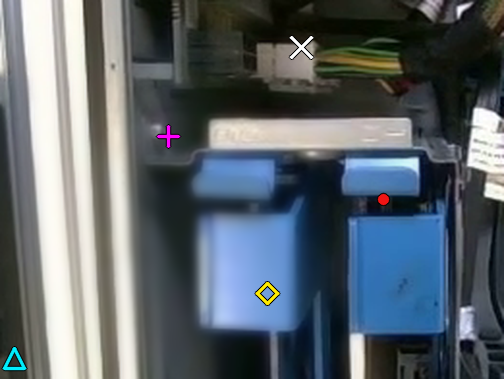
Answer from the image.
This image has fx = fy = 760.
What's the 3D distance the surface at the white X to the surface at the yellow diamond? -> 3.1 inches.
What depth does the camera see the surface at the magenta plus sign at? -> 7.4 inches.
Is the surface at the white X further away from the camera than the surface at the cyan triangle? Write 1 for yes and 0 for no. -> 0
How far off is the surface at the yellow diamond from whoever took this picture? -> 6.8 inches.
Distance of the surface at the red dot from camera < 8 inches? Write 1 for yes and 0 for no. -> 1
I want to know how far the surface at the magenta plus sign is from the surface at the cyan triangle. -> 8.0 inches.
